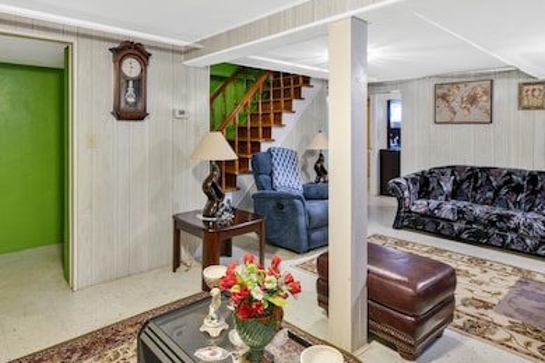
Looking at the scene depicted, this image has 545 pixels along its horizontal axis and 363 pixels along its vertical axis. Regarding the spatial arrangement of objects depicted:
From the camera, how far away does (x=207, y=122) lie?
153 inches

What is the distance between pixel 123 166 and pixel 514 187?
4784mm

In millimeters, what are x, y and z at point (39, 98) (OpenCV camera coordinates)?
(-2662, -960, 3866)

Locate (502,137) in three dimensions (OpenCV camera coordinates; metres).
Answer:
(3.32, -0.68, 5.29)

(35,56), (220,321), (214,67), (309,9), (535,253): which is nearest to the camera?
(220,321)

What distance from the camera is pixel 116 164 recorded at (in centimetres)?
327

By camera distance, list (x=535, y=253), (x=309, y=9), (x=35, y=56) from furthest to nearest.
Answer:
(x=535, y=253)
(x=35, y=56)
(x=309, y=9)

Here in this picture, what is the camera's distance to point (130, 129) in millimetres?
3318

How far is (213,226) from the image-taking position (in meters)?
3.18

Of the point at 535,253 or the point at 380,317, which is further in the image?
the point at 535,253

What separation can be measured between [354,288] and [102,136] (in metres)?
2.45

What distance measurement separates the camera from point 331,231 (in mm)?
2364

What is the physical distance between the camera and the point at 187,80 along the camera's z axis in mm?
3649

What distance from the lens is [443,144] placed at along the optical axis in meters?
5.86

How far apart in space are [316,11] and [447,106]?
14.0 ft

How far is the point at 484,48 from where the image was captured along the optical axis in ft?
11.1

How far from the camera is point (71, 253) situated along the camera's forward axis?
10.2ft

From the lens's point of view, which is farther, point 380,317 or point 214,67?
point 214,67

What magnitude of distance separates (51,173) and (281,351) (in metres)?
3.62

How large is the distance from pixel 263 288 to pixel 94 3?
2228 millimetres

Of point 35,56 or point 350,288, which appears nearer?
point 350,288

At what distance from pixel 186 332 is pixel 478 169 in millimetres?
4818

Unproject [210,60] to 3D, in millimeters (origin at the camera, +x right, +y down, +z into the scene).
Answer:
(-631, -1227, 3438)
